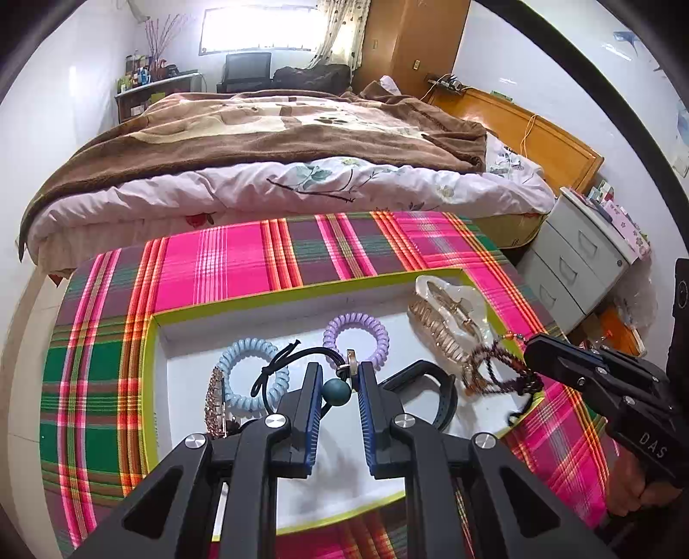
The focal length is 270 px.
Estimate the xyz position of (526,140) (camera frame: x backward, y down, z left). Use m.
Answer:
(-1.023, -0.913, -1.049)

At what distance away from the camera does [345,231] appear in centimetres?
30.4

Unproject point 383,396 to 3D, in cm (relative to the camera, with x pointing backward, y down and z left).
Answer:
(-9.6, 3.6, -1.6)

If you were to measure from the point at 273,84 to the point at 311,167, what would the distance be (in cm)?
203.7

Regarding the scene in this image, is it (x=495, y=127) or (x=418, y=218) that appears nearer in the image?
(x=418, y=218)

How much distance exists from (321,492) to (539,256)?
1131 mm

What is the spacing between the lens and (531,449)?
16.1 cm

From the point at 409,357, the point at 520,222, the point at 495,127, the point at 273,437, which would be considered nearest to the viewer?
the point at 273,437

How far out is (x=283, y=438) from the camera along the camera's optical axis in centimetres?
7.6

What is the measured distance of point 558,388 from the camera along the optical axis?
206 millimetres

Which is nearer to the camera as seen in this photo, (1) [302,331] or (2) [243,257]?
(1) [302,331]

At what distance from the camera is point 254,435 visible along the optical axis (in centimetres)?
7.2

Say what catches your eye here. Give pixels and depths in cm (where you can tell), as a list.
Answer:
- blue coil tie [252,374]
- dark beaded bracelet [495,372]
- black band [435,389]
- bed [280,142]: 61.3 cm
- sparkly clip [216,398]: 13.8 cm
- black cord [280,366]

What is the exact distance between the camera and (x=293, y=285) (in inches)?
9.42

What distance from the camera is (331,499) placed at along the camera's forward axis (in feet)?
0.427

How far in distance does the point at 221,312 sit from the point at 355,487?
151mm

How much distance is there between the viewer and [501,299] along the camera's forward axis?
0.278 metres

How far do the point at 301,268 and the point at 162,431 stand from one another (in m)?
0.188
